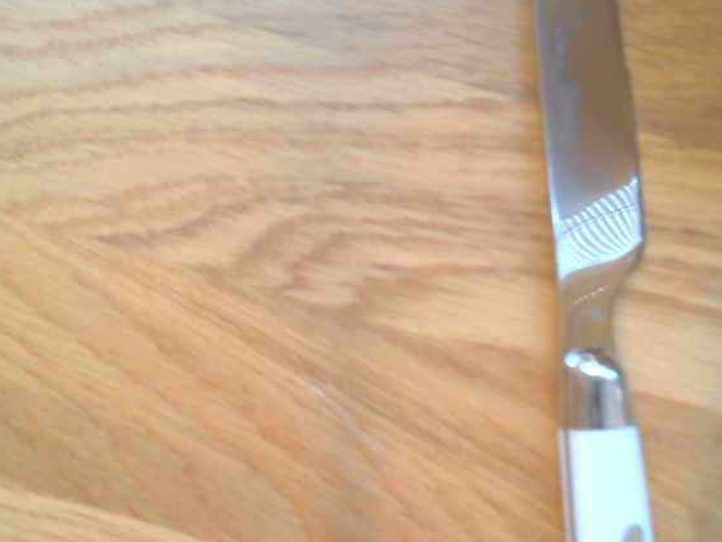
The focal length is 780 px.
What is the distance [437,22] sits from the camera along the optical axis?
0.504 ft

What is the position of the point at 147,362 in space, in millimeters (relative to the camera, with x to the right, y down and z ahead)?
(-42, 18, 153)

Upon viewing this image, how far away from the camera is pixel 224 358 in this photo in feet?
0.501

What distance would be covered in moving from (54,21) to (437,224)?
3.39 inches

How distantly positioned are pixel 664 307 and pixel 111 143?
0.368ft

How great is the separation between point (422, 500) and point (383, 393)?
0.022 m

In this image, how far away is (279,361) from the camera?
0.500 feet

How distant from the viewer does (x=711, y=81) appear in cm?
15.2

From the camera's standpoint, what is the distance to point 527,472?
15.0cm

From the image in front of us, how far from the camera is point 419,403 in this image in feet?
0.497

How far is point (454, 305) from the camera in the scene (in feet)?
0.498

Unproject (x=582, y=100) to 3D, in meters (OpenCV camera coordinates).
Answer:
(0.042, -0.033, 0.151)

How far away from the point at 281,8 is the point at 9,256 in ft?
0.239

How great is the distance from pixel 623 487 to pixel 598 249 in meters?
0.044

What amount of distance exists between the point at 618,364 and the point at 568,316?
0.013 metres

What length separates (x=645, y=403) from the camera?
150 mm

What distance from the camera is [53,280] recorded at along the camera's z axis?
154 mm

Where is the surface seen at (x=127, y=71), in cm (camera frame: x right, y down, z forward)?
(-4.6, -4.0, 15.5)
